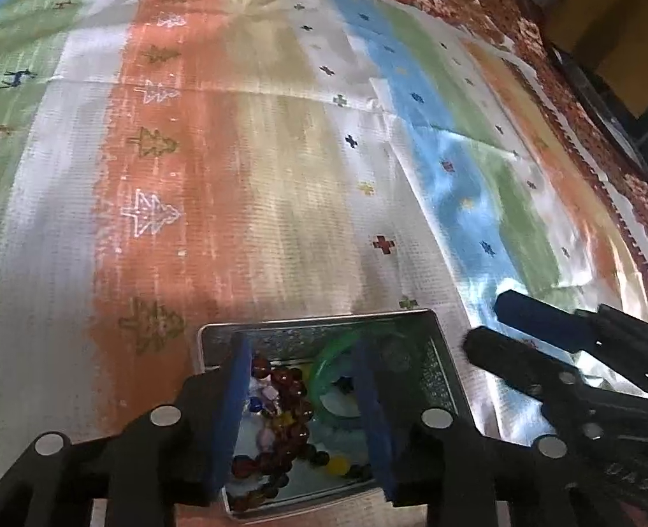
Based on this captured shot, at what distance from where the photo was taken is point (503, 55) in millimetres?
852

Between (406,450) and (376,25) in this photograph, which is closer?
(406,450)

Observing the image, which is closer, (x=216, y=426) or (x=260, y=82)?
(x=216, y=426)

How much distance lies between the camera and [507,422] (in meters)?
0.286

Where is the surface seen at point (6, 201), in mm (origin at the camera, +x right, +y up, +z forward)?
(-218, 41, 203)

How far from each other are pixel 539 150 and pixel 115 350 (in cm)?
71.3

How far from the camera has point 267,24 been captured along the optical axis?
0.439 metres

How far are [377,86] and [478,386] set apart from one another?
35.8 cm

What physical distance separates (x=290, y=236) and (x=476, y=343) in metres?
0.179

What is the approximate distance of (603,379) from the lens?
384 mm

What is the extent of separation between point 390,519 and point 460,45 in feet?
2.800

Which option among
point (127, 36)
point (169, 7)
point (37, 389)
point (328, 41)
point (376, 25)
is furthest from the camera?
point (376, 25)

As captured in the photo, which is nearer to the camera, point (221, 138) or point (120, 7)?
point (221, 138)

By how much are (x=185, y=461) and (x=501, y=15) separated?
126.9 cm

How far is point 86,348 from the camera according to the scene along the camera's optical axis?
0.191m

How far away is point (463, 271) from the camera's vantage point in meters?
0.357

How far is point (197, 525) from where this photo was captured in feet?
0.556

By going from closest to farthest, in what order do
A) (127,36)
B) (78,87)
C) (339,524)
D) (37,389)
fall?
(37,389)
(339,524)
(78,87)
(127,36)

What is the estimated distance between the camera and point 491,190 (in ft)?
1.526

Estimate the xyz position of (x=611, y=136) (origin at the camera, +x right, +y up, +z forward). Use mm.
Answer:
(848, 359, 875)

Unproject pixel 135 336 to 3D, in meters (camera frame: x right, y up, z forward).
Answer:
(-0.111, -0.045, 0.211)

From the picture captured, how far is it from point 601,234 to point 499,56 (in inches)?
21.51

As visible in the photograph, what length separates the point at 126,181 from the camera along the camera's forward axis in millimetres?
256
